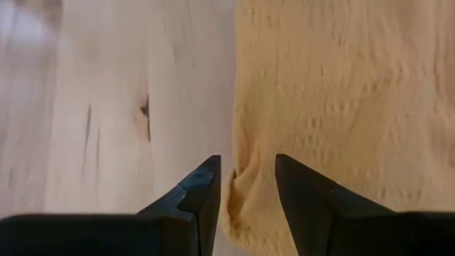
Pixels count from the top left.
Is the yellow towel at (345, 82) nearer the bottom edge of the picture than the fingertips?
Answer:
No.
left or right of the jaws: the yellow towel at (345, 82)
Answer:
Right.
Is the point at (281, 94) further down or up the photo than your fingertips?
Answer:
Up.
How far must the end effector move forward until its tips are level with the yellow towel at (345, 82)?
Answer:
Around 6.0 cm.
